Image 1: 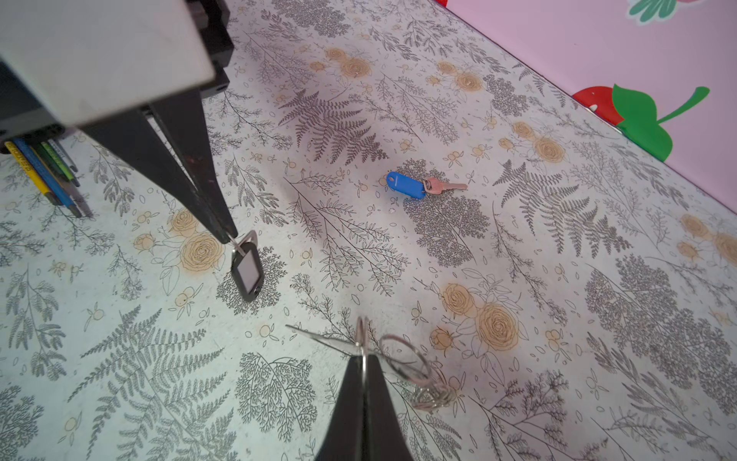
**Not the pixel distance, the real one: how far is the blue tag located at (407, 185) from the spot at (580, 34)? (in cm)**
36

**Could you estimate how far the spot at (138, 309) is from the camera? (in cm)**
23

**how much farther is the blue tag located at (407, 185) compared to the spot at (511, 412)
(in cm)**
8

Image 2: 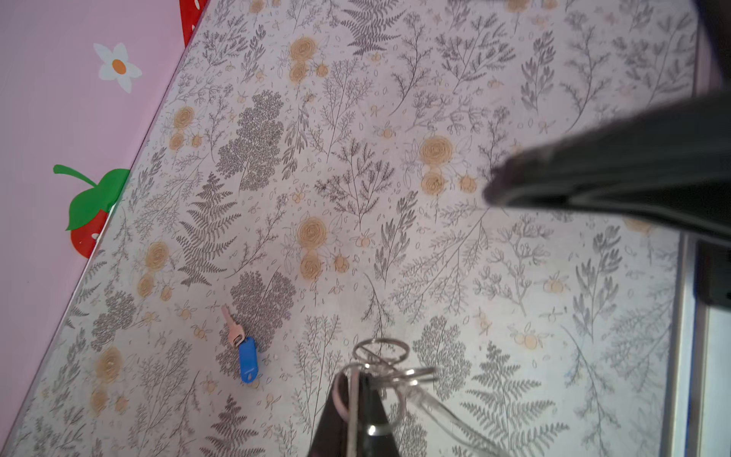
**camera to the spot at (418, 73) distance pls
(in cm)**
35

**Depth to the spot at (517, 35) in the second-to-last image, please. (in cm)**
44

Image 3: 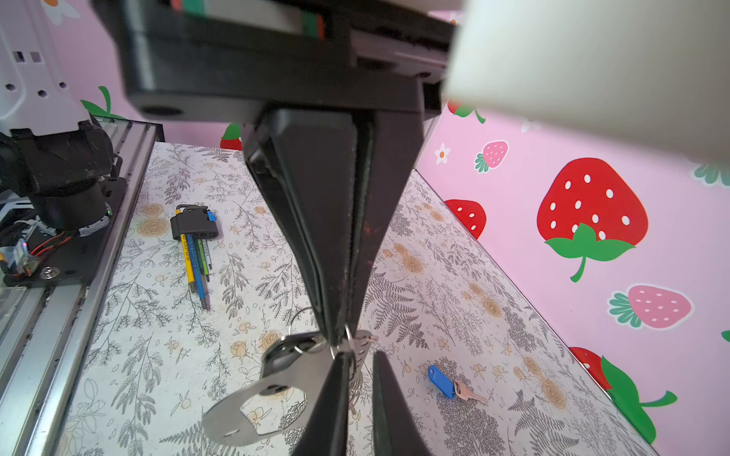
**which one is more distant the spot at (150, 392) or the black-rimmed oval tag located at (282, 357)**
spot at (150, 392)

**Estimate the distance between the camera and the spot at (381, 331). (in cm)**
39

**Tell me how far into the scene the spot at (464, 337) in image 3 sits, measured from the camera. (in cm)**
44

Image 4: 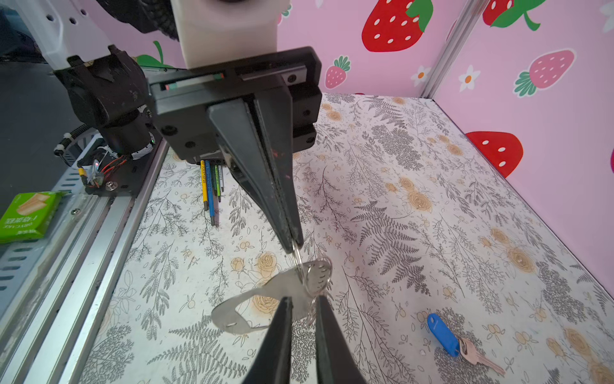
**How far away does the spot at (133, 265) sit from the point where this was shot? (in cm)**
28

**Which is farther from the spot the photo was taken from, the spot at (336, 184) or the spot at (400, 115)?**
spot at (400, 115)

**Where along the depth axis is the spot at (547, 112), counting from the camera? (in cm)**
43

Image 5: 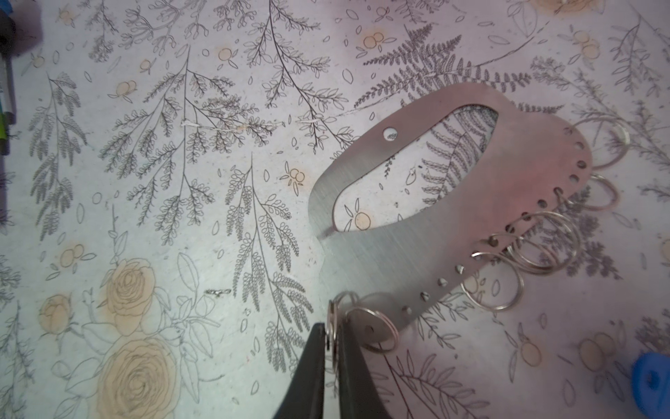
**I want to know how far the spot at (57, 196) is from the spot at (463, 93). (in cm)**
24

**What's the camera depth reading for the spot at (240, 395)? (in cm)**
10

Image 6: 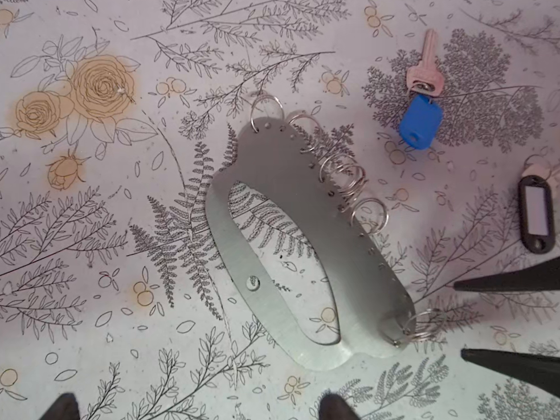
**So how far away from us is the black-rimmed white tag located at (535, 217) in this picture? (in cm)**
29

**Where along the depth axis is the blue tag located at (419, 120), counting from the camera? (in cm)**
27

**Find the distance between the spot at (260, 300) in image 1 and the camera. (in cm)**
24

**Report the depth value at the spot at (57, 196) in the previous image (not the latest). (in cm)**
14

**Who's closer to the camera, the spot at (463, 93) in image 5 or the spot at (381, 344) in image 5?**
spot at (381, 344) in image 5

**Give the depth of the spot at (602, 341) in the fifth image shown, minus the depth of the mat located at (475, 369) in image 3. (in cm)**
-30

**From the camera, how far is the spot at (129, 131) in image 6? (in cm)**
22

